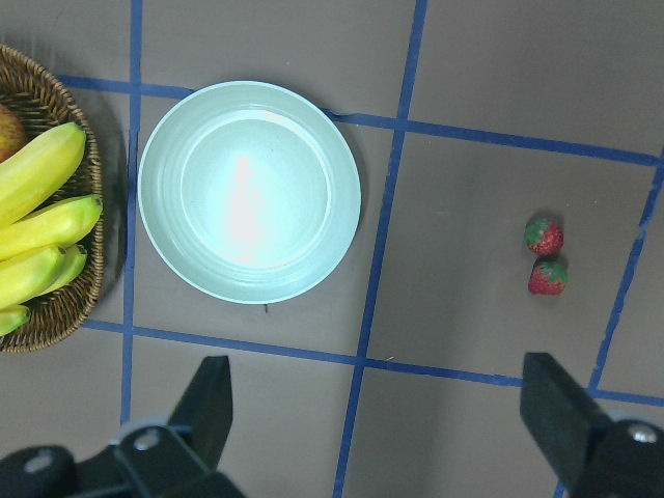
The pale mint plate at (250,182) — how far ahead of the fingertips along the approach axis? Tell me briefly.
Around 293 mm to go.
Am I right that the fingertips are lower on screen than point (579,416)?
No.
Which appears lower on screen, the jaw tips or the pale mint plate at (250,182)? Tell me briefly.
The jaw tips are lower in the picture.
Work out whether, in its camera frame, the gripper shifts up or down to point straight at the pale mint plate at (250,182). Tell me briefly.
Should be up.
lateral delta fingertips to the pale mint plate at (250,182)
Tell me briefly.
Estimate: 99 mm to the left.
